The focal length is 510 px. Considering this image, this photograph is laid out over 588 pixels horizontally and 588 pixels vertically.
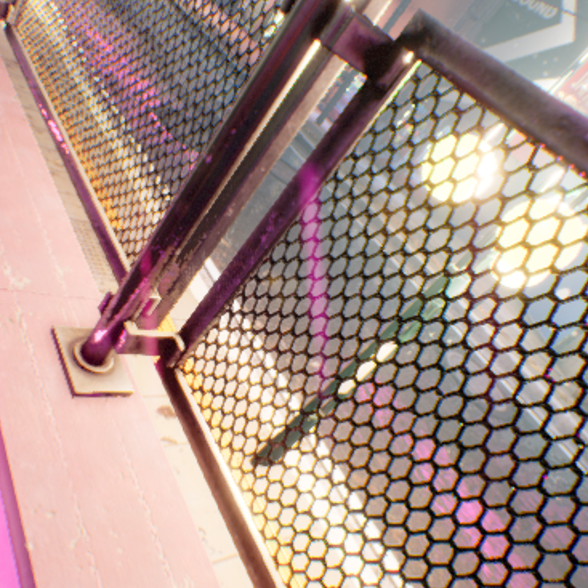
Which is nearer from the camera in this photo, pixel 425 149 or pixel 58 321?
pixel 58 321

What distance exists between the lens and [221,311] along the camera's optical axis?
1.44m

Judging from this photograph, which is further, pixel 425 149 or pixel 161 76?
pixel 425 149

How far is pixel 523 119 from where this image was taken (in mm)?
979

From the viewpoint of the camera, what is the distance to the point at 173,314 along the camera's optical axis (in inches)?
150

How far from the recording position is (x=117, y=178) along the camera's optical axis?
486 centimetres

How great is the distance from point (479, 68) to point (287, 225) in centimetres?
52

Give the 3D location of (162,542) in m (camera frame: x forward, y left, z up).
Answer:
(1.26, 0.34, -0.64)

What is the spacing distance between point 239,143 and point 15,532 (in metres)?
1.01

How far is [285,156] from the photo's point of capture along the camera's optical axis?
35.3ft

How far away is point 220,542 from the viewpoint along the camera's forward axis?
102 inches

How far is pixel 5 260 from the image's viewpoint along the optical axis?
63.7 inches

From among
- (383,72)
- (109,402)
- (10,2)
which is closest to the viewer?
(383,72)

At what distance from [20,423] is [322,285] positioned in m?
5.61

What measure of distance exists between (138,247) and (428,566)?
3.65 meters

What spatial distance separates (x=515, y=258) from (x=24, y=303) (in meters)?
1.76

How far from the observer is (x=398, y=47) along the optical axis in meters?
1.13

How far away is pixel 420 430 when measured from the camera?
5466 mm

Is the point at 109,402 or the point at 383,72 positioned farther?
the point at 109,402

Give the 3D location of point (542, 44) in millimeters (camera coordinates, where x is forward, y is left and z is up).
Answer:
(13576, -5825, 5998)

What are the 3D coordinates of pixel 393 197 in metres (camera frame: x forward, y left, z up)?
(13.46, -2.37, 2.39)

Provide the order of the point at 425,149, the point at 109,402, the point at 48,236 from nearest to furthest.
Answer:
1. the point at 109,402
2. the point at 48,236
3. the point at 425,149

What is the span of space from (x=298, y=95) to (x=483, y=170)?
46.2 inches
